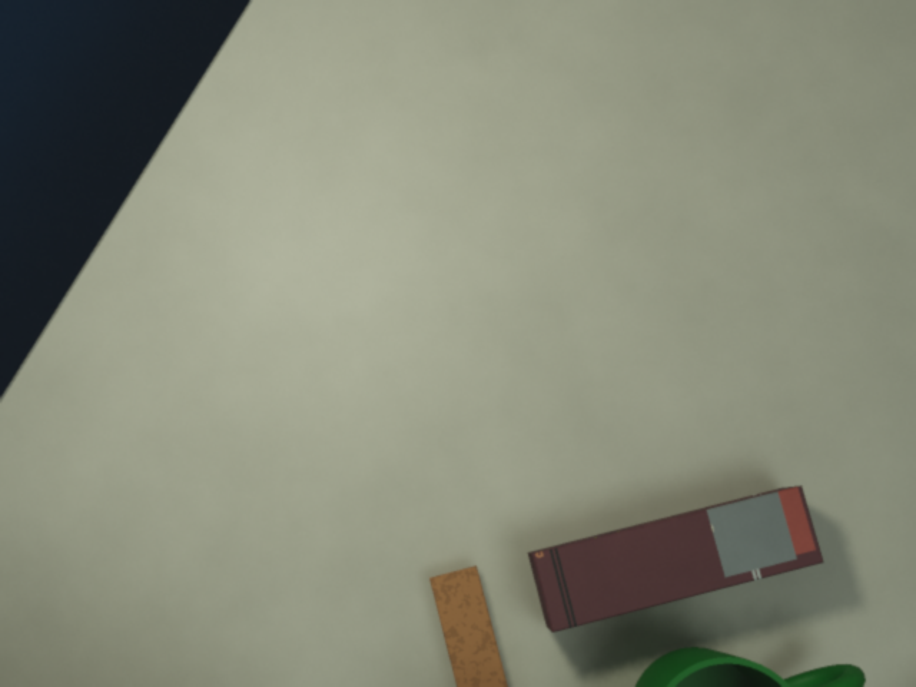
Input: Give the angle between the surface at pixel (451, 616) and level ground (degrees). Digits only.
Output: 0
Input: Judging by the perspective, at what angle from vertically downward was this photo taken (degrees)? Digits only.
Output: 8
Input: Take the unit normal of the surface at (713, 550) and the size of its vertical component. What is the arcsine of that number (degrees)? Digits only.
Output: 90
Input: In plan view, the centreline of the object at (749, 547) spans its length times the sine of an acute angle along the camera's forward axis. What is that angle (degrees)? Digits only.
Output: 14
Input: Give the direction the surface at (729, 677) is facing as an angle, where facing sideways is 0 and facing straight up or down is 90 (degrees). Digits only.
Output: 90
